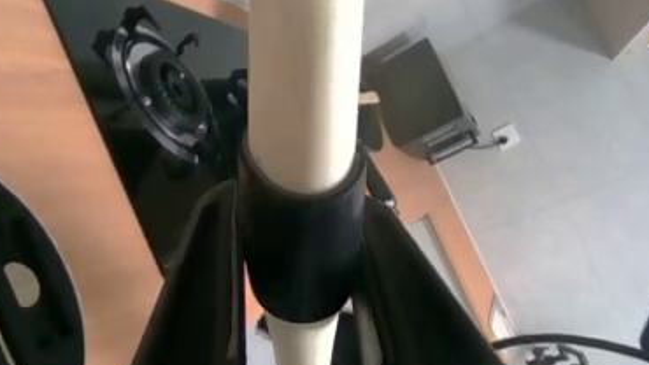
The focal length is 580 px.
camera-nearest of the spot at (x=176, y=167) and the spot at (x=616, y=167):
spot at (x=176, y=167)
distance camera to the spot at (x=502, y=258) (m):
1.98
the spot at (x=460, y=188) distance to camera (m):
2.02
the spot at (x=481, y=13) depth estimate (m):
1.80
